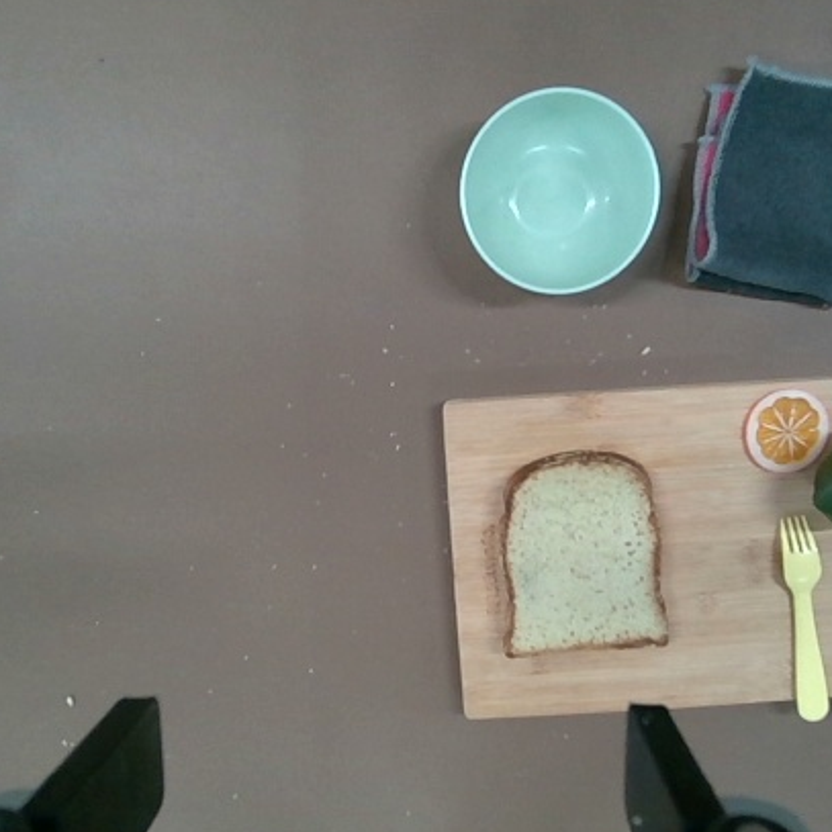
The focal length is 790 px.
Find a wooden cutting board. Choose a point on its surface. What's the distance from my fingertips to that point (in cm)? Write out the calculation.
Where the fingertips would meet: at (400, 722), depth ≈ 16.4 cm
Wooden cutting board: at (726, 655), depth ≈ 57.1 cm
Forward = object depth - fingertip depth = 57.1 - 16.4 = 40.7 cm
Right of the fingertips ≈ 20.9 cm
Down from the fingertips ≈ 10.0 cm
Straight-line distance = √(forward² + right² + down²) = √(40.7² + 20.9² + 10.0²) = 46.8 cm
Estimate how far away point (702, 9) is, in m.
0.502
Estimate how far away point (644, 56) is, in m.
0.507
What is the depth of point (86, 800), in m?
0.119
